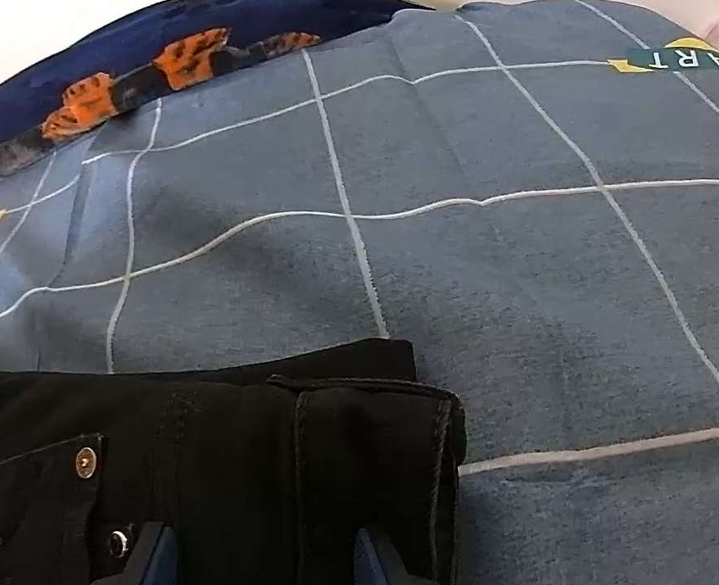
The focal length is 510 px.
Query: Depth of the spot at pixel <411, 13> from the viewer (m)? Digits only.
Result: 0.369
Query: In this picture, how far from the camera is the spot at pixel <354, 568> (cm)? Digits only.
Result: 10.4
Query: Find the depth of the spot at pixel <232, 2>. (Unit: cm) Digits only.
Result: 37.5
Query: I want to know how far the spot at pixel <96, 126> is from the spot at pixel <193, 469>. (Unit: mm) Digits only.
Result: 368
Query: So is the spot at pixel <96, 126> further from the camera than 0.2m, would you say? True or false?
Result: True.
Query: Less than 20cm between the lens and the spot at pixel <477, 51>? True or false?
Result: False.
